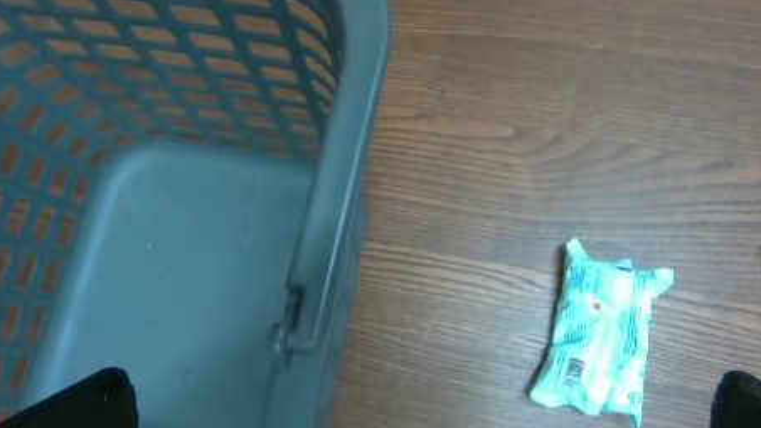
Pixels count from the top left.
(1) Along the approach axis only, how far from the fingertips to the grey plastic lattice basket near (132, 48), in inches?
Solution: ~10.1 inches.
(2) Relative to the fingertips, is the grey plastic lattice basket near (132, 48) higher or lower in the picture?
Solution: Higher.
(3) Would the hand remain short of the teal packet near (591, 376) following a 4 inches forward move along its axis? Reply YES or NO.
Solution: YES.
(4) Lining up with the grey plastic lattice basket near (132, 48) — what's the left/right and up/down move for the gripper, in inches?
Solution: Left by 6.6 inches, then up by 0.6 inches.
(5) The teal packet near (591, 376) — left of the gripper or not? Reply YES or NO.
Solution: NO.
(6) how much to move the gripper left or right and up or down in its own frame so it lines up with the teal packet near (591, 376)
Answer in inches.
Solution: Right by 5.0 inches, then down by 8.4 inches.
